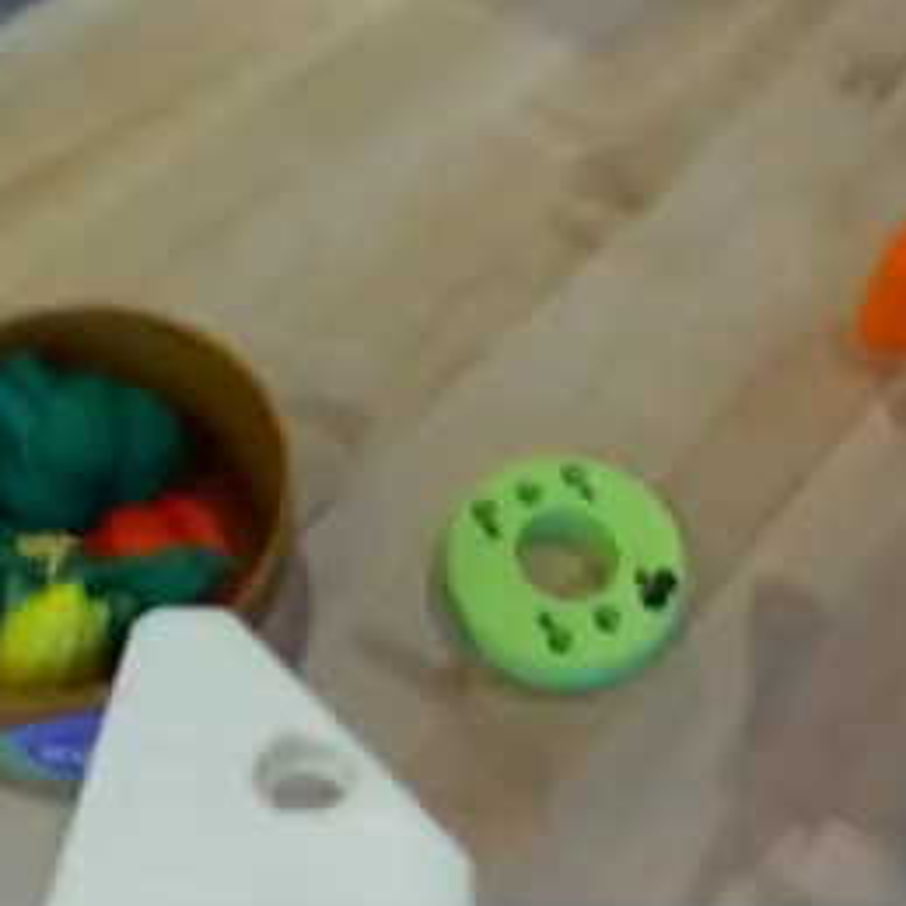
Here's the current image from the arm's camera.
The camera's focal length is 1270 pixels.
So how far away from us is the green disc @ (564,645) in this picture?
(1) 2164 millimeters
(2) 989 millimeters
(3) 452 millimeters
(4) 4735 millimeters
(3) 452 millimeters
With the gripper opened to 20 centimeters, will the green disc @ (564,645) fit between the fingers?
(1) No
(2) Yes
(2) Yes
